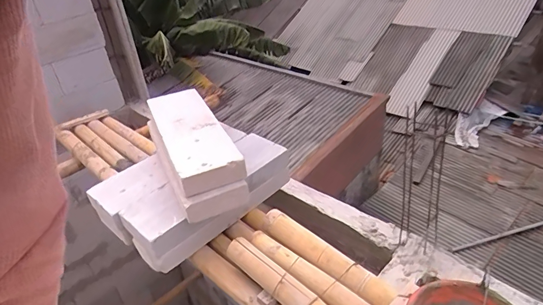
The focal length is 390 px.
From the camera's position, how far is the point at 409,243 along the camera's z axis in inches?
51.07

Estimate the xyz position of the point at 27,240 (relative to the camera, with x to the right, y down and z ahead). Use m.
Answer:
(-0.152, 0.055, 0.245)

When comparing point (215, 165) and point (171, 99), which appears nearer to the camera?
point (215, 165)

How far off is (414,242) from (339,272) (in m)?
0.376

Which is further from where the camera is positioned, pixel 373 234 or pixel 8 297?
pixel 373 234

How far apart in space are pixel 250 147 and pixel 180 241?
1.492 ft

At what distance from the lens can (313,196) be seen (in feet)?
5.129

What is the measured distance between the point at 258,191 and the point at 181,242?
36.4 cm

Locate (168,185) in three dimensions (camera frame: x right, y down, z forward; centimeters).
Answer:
(-34.3, 10.9, 130.5)

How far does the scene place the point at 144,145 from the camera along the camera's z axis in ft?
5.941

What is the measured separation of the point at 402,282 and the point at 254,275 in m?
0.477

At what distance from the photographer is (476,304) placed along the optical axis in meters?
0.823

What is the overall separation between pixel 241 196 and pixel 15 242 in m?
0.980

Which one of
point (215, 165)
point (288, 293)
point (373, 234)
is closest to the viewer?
point (288, 293)

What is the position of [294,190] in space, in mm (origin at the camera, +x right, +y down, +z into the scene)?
(93, 155, 1604)

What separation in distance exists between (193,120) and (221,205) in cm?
33.8

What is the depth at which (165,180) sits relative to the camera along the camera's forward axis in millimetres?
1319

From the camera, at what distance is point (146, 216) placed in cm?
118.9

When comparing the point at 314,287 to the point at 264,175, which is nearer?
the point at 314,287

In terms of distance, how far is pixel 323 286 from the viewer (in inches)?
40.05

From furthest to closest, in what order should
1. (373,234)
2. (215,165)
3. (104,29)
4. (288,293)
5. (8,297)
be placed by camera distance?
1. (104,29)
2. (373,234)
3. (215,165)
4. (288,293)
5. (8,297)

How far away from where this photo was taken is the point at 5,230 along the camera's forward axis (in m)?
0.230

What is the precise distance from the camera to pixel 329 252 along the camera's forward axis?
109.7 cm
